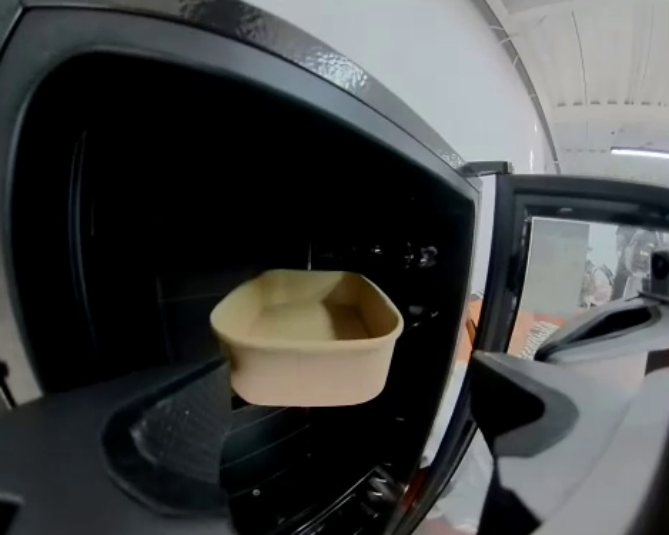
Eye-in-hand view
Query: does the spot at column 448, row 371 sit closer to the lens than the spot at column 227, row 67 does
Result: no
Query: How far away does the spot at column 241, row 387 sit from the point where this was shot? Tell me briefly.
Result: 11 cm, roughly.
Query: Find the depth of the spot at column 374, row 298. Tell me briefly.
Result: About 19 cm from the camera.
Query: distance camera the spot at column 418, row 146
Tell me briefly.
Result: Its depth is about 12 cm.
Query: More than 5 cm between the camera and the spot at column 328, row 355?
Result: yes
Query: please estimate depth for the spot at column 474, row 93
Tell me briefly.
Result: Close to 80 cm.
Query: How far apart are the spot at column 474, row 93 and the spot at column 328, row 355 in real space, point to point? Tell me briefly.
Result: It comes to 140 cm.
